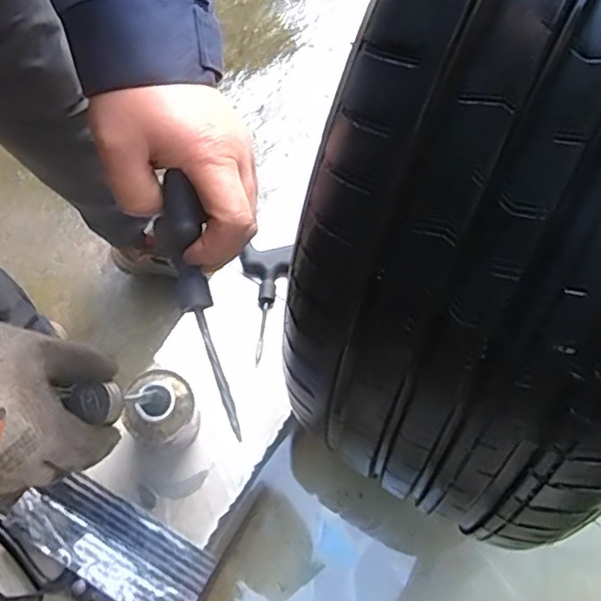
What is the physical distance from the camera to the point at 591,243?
0.847 ft

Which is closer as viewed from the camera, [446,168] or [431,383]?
[446,168]

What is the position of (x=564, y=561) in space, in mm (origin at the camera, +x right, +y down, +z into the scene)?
(274, 268, 670)

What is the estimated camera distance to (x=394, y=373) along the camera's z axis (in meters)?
0.345

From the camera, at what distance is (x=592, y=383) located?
283mm

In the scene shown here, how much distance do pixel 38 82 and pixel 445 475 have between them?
54.9 centimetres

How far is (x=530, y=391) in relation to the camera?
0.987 feet

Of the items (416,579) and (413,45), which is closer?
(413,45)

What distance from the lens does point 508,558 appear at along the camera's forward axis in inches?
26.58

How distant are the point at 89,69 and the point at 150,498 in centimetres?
41.3

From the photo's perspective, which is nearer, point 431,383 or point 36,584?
point 431,383

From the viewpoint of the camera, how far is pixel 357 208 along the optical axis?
0.309m

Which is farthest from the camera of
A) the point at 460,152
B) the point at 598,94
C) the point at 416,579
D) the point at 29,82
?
the point at 416,579

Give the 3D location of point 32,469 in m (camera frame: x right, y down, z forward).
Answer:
(-0.164, 0.102, 0.389)

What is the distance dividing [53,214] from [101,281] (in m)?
0.182

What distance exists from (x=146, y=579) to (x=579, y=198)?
497 millimetres

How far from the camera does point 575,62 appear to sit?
0.242 meters

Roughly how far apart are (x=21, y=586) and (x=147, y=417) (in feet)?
0.647

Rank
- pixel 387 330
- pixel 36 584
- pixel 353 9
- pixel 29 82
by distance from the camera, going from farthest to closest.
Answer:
pixel 353 9
pixel 29 82
pixel 36 584
pixel 387 330

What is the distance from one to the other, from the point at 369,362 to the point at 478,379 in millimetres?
63

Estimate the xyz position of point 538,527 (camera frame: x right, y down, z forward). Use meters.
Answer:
(0.137, 0.129, 0.368)

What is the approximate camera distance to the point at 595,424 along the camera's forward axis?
11.60 inches

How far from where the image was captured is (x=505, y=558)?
676 mm
